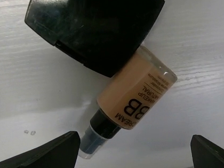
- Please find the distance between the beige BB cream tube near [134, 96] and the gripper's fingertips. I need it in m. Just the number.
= 0.030
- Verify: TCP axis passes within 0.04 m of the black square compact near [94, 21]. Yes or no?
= No.
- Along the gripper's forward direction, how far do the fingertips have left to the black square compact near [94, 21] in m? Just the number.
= 0.041
